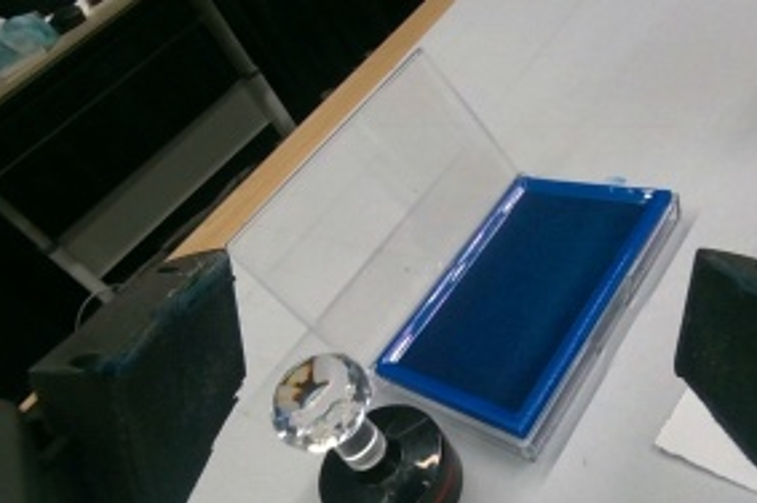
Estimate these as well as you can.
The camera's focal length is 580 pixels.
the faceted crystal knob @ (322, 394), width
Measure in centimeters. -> Width-wise, the faceted crystal knob @ (322, 394) comes in at 3.2 cm.
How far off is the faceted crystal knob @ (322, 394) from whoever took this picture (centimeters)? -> From the lens, the faceted crystal knob @ (322, 394) is about 18.5 cm away.
